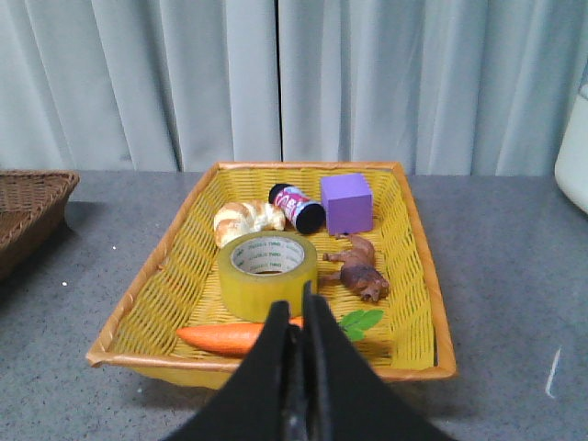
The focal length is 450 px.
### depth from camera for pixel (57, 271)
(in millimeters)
580

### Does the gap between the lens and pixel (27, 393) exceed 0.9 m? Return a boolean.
false

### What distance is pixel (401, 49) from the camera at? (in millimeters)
714

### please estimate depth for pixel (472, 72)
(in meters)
0.710

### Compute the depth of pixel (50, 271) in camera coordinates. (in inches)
22.9

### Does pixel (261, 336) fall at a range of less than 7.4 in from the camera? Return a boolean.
true

